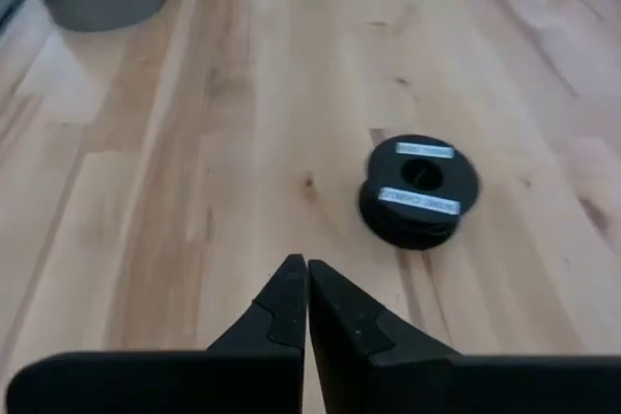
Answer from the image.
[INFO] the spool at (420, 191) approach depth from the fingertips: 11cm
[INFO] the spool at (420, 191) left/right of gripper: Right
